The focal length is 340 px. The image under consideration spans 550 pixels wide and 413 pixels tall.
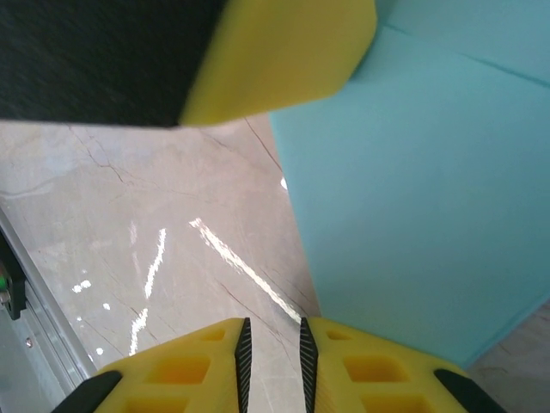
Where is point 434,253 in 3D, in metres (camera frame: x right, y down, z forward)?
(0.033, 0.009, 0.069)

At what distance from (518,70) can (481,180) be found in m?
0.02

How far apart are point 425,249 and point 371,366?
2.7 cm

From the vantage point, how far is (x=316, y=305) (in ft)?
0.30

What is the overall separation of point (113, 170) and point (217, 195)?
0.223 feet

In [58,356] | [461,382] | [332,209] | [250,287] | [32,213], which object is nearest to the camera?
[461,382]

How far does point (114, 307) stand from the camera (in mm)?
183

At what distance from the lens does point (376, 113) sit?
2.75 inches

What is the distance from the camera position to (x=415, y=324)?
0.07 m

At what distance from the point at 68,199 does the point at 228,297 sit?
0.13 metres

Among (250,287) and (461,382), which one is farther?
(250,287)

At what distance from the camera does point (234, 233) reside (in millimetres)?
107

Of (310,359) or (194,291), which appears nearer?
(310,359)

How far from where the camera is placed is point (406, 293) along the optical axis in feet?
0.24

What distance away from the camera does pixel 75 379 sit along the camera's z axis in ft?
0.87

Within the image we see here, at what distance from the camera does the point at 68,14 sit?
33mm

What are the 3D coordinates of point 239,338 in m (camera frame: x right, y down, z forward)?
(-0.007, 0.029, 0.076)
